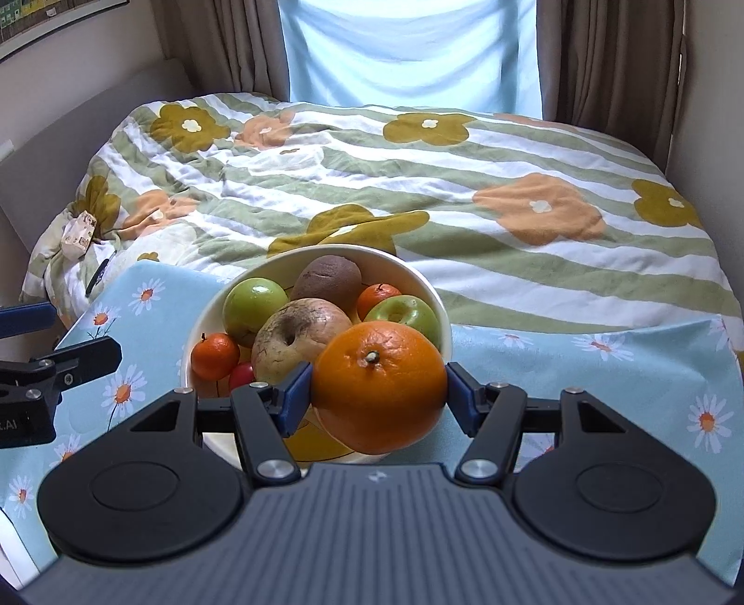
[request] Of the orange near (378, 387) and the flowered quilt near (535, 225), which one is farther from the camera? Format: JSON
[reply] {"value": "flowered quilt"}
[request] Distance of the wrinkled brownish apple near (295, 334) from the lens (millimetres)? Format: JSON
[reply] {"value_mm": 203}
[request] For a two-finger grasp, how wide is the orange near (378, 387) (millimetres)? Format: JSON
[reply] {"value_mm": 50}
